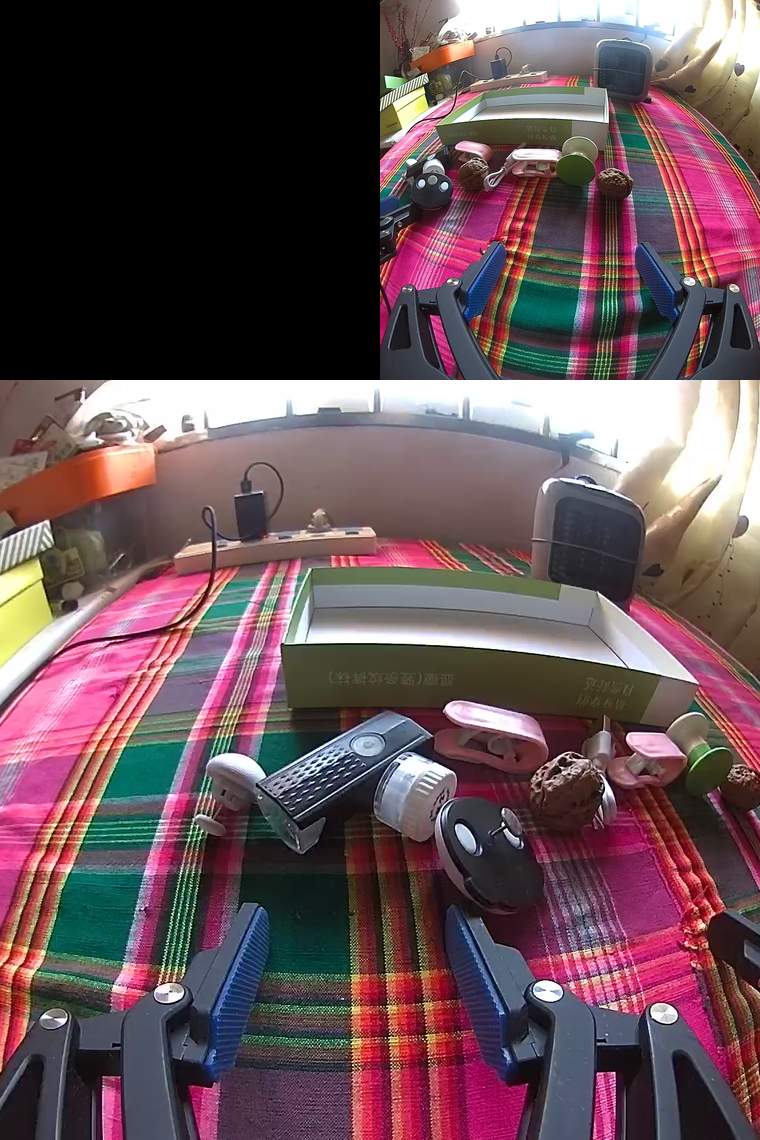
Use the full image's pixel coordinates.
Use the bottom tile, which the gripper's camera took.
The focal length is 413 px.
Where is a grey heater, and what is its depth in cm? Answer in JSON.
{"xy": [587, 534], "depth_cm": 28.3}
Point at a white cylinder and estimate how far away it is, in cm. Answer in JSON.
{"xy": [417, 792], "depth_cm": 13.1}
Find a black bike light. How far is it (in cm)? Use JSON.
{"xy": [350, 769], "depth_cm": 14.2}
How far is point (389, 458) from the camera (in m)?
0.466
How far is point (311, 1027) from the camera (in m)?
0.105
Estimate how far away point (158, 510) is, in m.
0.495
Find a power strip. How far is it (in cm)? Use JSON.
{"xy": [276, 545], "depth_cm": 42.0}
